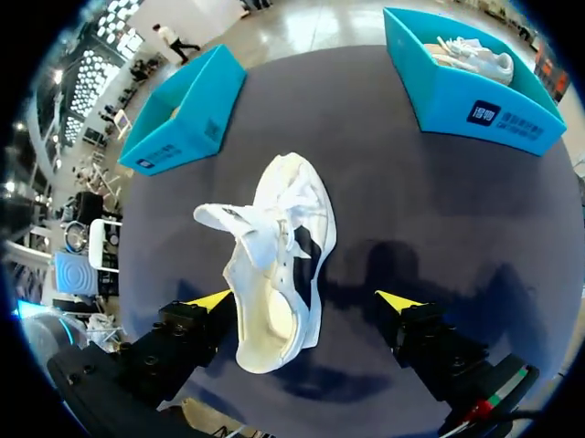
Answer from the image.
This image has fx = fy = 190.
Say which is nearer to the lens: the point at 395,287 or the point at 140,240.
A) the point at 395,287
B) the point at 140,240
A
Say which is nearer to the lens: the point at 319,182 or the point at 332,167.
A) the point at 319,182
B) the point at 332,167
A
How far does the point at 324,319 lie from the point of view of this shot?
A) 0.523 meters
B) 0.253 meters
B
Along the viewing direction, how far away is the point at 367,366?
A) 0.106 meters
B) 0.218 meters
B
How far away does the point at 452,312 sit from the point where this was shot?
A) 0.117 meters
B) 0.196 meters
B
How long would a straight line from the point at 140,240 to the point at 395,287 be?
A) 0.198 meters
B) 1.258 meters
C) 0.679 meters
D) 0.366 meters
C
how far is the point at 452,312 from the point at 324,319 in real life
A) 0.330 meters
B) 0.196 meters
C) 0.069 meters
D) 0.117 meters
B
